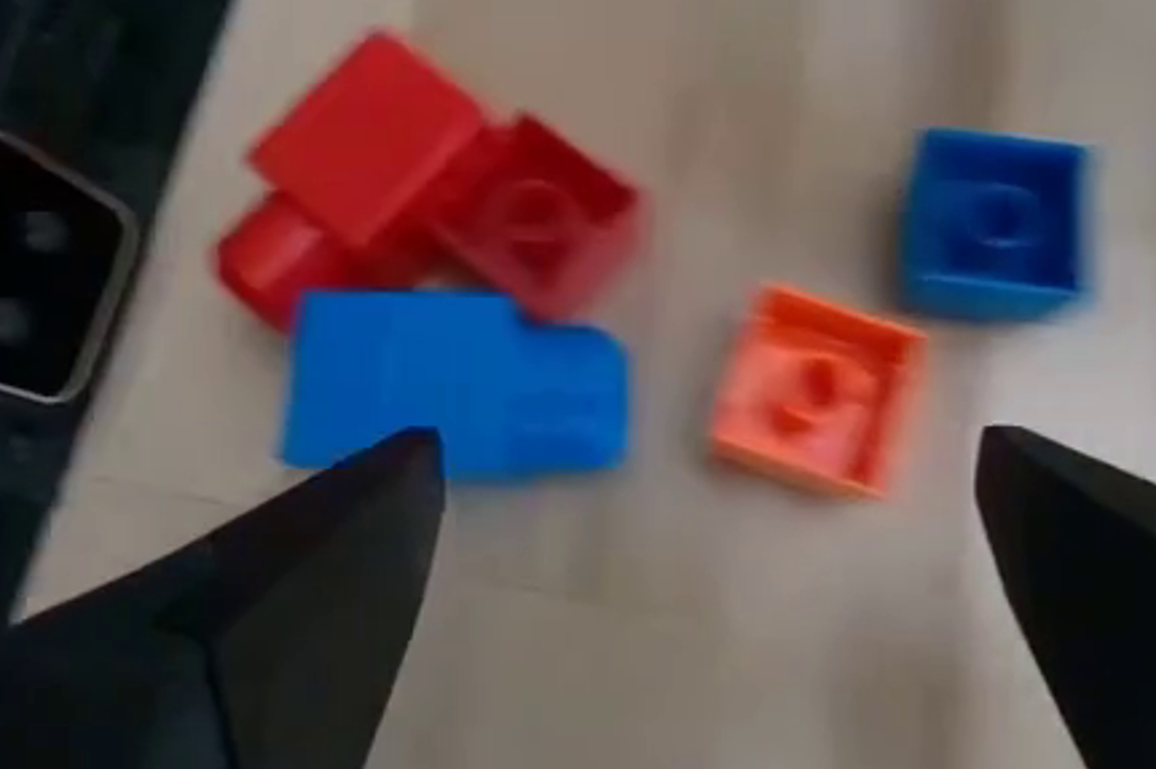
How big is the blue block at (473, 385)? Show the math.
Physical size ≈ 6.0 cm
Opposite edges: (290, 373), (630, 397)
Size in pixels = sqrt((630 - 290)^2 + (397 - 373)^2) = 341 px
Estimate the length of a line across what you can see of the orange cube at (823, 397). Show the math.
Physical size ≈ 3.3 cm
Opposite edges: (727, 366), (898, 421)
Size in pixels = sqrt((898 - 727)^2 + (421 - 366)^2) = 180 px
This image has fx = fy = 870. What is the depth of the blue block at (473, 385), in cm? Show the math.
Distance = focal length * physical size / size in pixels = 870 * 6.0 / 341 = 15.3 cm
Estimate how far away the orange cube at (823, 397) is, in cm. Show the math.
Distance = focal length * physical size / size in pixels = 870 * 3.3 / 180 = 15.9 cm
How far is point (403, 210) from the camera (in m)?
0.160
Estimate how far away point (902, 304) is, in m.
0.180
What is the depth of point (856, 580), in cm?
16.5
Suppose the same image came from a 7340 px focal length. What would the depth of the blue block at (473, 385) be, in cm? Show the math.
Distance = focal length * physical size / size in pixels = 7340 * 6.0 / 341 = 129.1 cm
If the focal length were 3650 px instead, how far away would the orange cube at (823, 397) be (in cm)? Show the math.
Distance = focal length * physical size / size in pixels = 3650 * 3.3 / 180 = 66.9 cm
